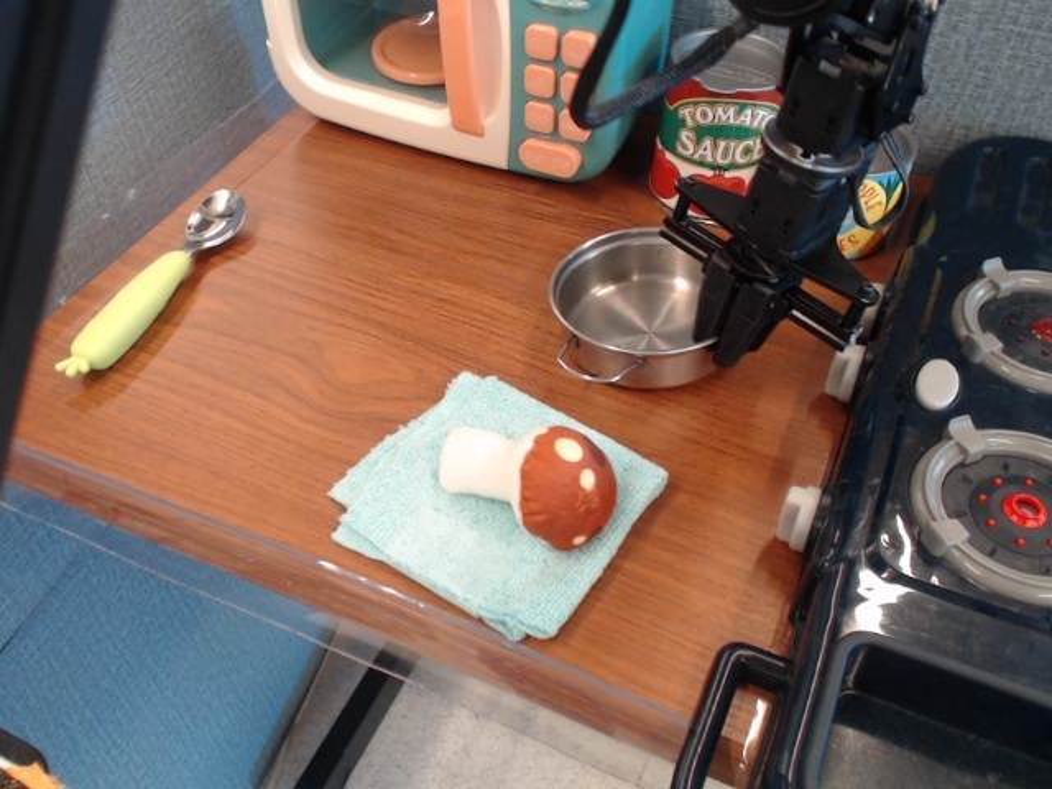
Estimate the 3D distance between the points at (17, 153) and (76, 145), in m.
0.008
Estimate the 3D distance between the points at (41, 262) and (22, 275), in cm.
0.3
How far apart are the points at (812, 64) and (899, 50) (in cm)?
3.4
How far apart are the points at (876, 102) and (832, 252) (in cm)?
7.5
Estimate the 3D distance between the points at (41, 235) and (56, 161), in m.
0.011
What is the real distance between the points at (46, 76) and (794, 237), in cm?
33.1
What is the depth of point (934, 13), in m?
0.357
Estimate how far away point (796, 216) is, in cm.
40.8
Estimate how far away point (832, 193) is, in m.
0.412
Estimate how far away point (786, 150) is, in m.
0.392
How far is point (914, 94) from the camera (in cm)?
39.4
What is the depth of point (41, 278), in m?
0.148
